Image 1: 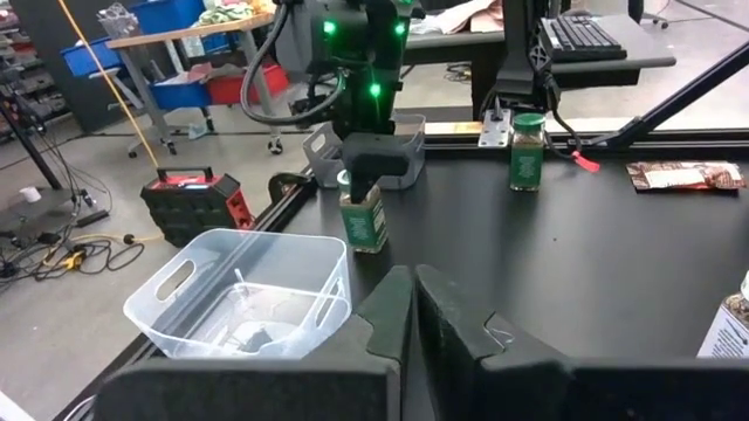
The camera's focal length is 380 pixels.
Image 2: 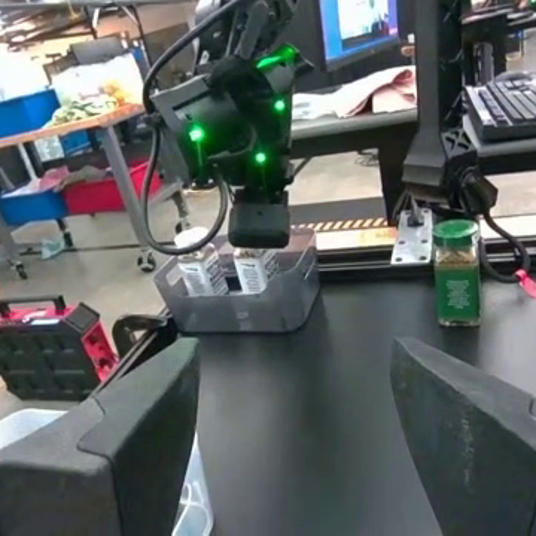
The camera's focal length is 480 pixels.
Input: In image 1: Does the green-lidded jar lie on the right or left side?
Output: right
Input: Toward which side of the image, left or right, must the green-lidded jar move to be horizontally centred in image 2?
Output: left
